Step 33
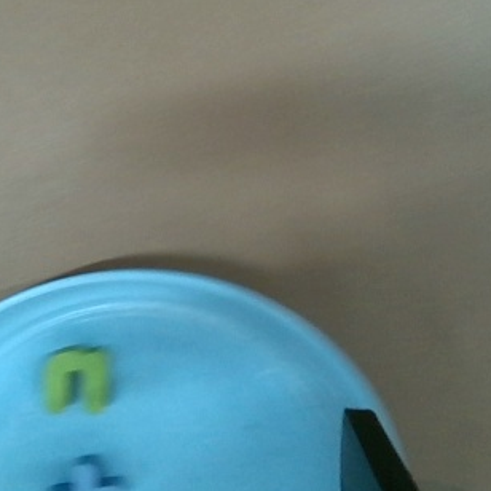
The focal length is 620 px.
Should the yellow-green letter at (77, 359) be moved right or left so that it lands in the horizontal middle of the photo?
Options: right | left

right

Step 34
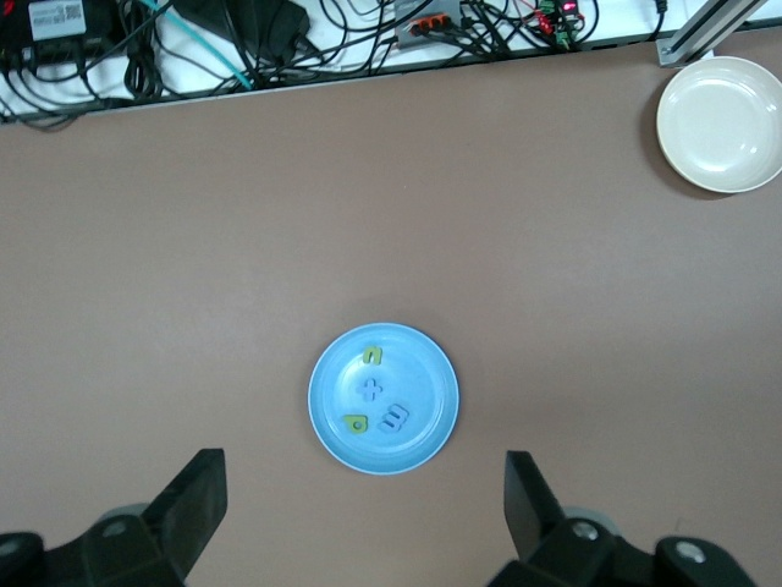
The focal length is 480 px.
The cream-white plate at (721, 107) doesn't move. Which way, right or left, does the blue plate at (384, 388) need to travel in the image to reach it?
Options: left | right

right

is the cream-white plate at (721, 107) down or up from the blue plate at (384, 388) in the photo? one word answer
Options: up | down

up

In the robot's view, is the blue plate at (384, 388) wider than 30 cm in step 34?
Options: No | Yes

No

